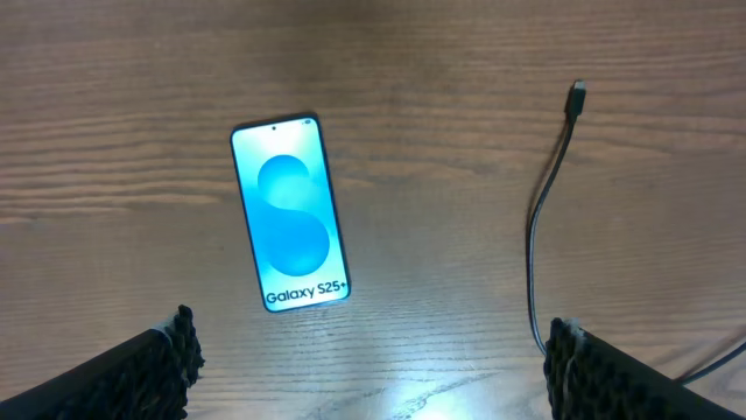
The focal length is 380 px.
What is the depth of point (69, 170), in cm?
31.5
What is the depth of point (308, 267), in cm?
32.0
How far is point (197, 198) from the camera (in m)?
0.32
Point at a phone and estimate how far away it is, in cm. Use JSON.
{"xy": [275, 145], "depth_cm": 31.3}
